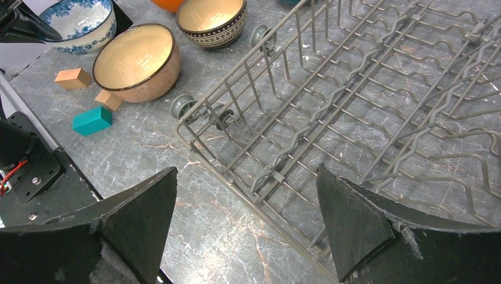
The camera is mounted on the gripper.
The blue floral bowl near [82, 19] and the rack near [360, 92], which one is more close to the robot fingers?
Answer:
rack
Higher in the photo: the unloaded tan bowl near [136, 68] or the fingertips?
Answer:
the unloaded tan bowl near [136, 68]
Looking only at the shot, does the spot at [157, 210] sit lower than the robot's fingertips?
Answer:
yes
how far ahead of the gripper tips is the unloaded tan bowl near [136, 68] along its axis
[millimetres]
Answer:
271
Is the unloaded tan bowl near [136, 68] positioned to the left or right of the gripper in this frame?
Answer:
left
